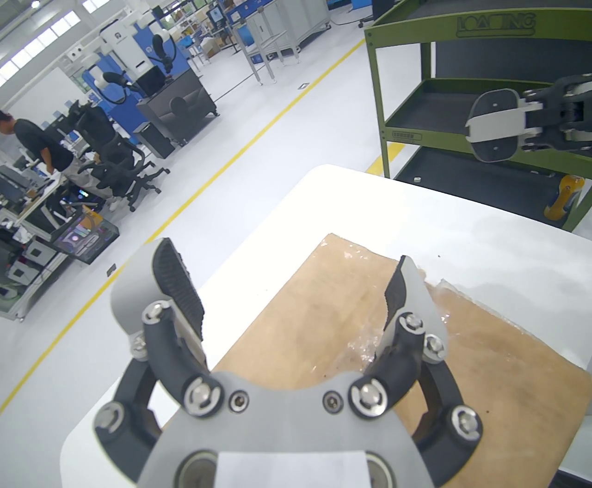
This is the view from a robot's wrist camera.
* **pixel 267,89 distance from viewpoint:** 3.05 m
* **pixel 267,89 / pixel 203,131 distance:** 1.08 m
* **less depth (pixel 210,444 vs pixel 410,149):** pixel 210,444
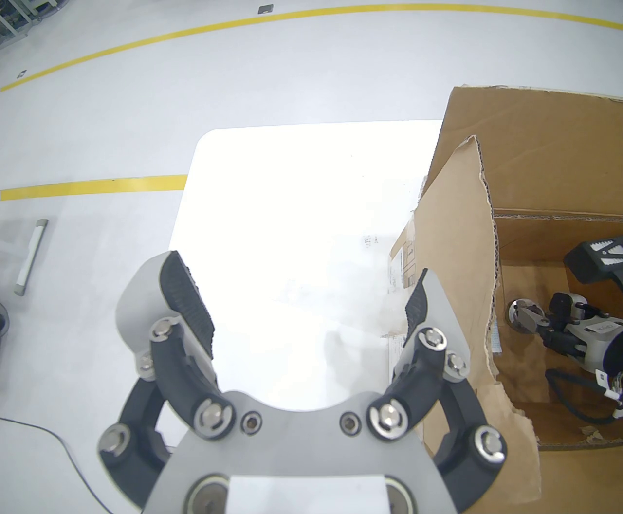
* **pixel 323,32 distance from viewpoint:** 1.49 m
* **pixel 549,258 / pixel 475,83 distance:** 1.44 m
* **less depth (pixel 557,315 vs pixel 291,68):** pixel 557,315
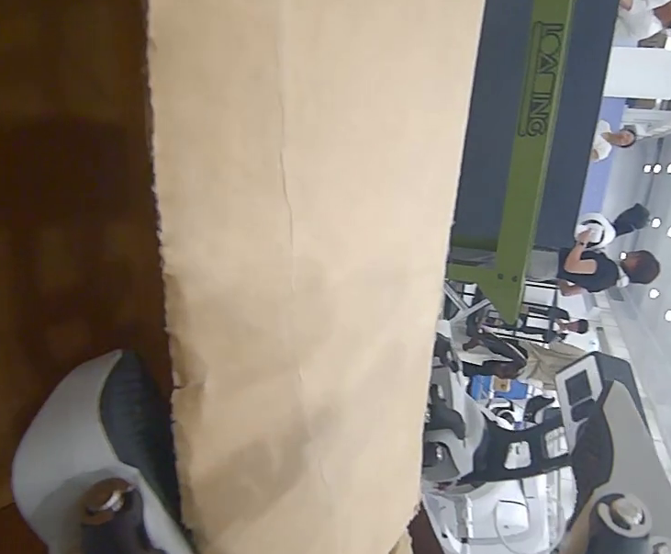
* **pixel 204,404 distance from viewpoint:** 0.08 m
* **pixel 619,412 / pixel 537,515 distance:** 0.31 m
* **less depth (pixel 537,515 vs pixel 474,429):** pixel 474,429
